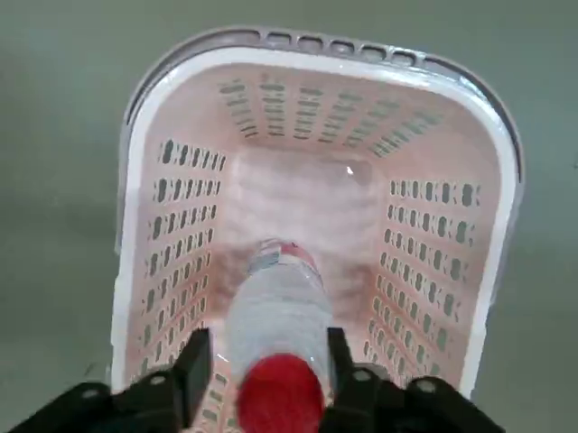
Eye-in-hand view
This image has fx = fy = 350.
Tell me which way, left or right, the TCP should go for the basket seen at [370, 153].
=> Right
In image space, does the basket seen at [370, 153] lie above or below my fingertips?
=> Above
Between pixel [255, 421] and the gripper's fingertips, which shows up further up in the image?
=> The gripper's fingertips
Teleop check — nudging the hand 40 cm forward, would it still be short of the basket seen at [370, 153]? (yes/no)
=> No
